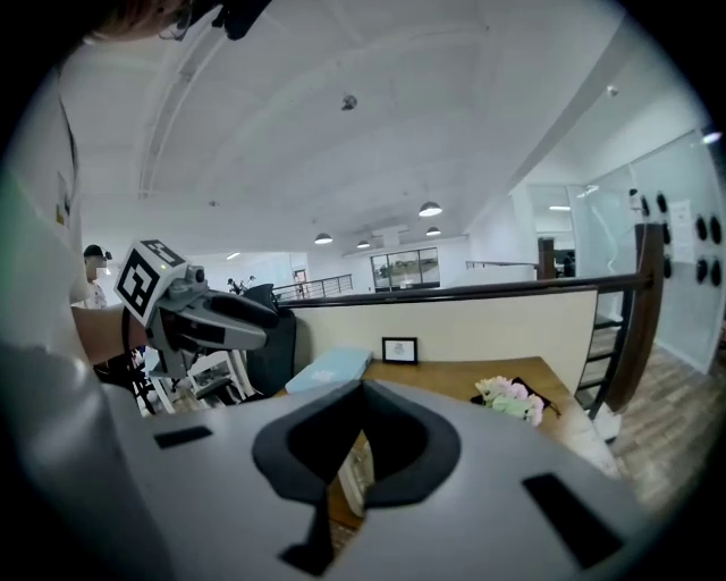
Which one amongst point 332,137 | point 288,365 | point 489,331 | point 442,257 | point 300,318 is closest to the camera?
point 489,331

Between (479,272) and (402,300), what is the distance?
1.802m

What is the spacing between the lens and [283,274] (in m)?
6.795

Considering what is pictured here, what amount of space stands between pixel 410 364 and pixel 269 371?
0.768 metres

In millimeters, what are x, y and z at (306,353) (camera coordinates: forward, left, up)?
(951, 338, -358)

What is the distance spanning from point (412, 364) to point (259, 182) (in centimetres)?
461.7

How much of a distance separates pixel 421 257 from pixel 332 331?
6.780 meters

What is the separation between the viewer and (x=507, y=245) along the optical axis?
278.8cm

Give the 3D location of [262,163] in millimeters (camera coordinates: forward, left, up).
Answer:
(2668, 2046, 2600)

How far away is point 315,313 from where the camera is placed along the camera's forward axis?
0.879 m

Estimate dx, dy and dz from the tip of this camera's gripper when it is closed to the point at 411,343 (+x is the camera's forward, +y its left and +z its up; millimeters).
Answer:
(574, -202, -156)

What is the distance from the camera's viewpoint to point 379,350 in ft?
2.489

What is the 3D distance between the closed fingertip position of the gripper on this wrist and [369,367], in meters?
0.660

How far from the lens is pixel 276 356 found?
2.758ft

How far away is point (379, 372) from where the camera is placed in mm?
657

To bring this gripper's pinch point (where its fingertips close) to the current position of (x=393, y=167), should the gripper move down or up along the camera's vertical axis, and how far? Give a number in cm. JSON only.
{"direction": "up", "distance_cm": 298.0}

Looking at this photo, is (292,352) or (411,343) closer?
(411,343)

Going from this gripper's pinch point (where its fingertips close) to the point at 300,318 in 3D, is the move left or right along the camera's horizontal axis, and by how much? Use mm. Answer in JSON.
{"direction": "left", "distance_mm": 356}

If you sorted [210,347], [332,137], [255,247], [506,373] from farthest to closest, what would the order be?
1. [255,247]
2. [332,137]
3. [506,373]
4. [210,347]

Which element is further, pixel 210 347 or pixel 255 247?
pixel 255 247

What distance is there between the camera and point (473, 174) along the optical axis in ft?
9.667

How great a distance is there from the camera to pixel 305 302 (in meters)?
0.920

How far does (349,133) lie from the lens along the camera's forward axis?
7.747 feet

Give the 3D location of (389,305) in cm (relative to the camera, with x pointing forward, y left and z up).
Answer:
(71.1, -10.7, -5.5)

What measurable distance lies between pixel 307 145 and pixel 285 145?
416 millimetres

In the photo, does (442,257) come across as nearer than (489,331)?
No

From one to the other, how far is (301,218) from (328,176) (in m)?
2.370
